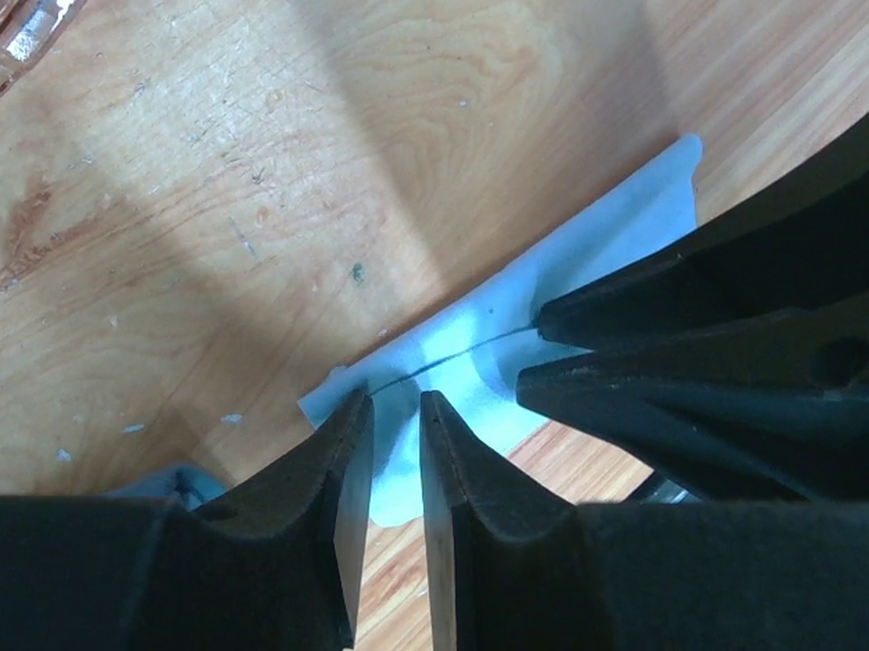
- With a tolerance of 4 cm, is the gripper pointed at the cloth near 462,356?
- yes
